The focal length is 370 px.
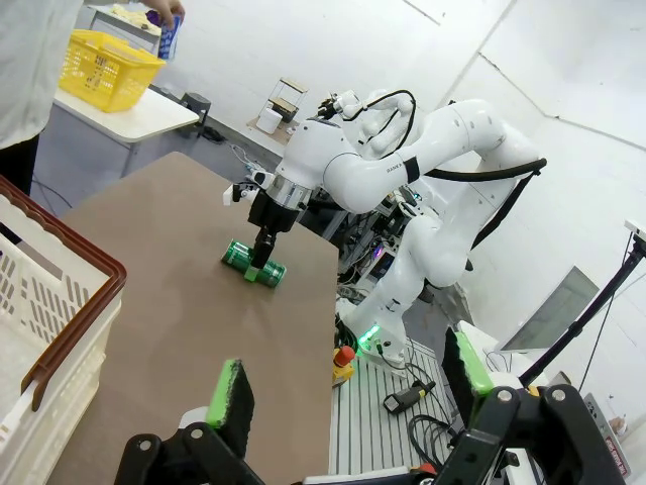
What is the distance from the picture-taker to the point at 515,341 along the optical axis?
1003 mm

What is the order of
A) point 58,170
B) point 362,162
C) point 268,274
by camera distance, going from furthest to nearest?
point 58,170, point 268,274, point 362,162

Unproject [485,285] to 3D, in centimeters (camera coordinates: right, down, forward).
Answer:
(152.2, 35.3, 322.1)

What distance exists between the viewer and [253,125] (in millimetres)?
2306

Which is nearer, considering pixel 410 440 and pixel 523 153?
pixel 523 153

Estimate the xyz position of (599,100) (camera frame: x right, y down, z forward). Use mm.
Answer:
(2454, -1312, 2414)

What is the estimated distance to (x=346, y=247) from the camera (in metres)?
2.92

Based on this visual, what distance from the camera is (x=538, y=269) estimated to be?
8.447 feet

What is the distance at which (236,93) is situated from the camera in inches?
138.43

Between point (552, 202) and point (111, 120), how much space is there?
10.282 feet

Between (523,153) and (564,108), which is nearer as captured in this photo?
(523,153)

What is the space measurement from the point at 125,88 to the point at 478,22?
3.27 metres

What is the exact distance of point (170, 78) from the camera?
11.362 ft

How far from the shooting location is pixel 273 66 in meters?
3.33

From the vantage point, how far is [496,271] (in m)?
3.14

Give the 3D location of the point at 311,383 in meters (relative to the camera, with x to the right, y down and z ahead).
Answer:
(-0.021, 0.238, 0.615)

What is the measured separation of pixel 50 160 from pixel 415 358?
7.824 feet

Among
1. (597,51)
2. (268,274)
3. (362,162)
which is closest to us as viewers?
(362,162)

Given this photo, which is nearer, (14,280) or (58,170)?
(14,280)

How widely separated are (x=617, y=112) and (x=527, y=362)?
242.1 centimetres

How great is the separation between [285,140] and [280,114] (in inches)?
8.38

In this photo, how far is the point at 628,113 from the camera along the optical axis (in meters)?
2.02

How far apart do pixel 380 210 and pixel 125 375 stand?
2149 mm
